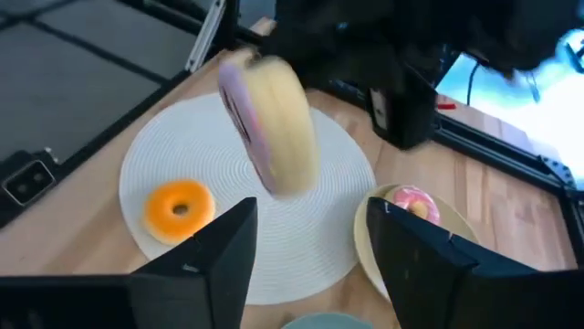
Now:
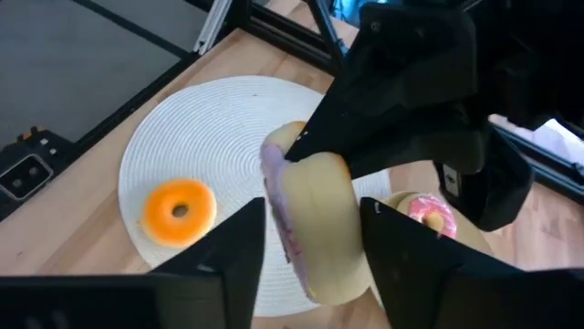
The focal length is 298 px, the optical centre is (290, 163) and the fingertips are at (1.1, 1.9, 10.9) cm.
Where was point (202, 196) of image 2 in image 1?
[201, 195]
